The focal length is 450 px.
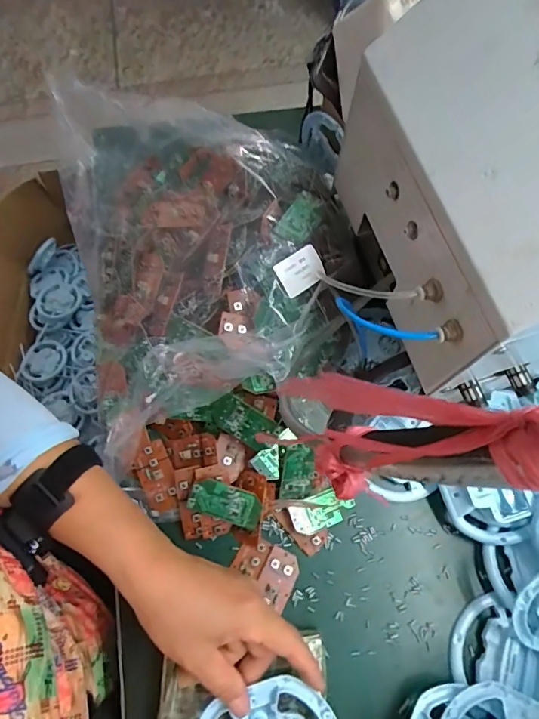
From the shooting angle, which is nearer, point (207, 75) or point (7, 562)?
point (7, 562)

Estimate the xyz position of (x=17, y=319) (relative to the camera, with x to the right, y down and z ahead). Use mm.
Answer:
(-593, -93, 1067)

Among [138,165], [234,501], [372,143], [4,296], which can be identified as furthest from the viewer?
[4,296]

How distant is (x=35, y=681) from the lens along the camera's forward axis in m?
0.25

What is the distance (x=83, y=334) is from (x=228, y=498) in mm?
801

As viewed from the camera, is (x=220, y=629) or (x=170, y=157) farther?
(x=170, y=157)

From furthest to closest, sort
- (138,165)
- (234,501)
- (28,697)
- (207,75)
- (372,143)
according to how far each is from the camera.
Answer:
(207,75) → (138,165) → (234,501) → (372,143) → (28,697)

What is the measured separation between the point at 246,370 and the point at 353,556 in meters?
0.19

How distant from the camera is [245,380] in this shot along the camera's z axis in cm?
38.0

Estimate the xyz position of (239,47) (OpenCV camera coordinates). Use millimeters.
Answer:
(-110, -1145, 1666)

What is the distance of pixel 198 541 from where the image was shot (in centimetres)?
38.3

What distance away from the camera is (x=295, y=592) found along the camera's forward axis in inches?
14.80

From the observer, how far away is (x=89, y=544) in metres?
0.31

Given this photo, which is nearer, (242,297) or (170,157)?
(242,297)

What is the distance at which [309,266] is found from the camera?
0.37 meters

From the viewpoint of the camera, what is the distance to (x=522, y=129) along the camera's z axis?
0.797ft

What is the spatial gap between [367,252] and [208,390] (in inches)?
10.75

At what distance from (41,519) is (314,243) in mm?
292

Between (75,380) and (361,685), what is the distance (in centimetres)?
81.5

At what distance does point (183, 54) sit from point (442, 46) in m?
1.50

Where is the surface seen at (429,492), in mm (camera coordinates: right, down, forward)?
(144, 120, 409)

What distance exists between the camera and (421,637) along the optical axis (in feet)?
1.22

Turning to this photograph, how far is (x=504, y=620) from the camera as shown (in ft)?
1.21
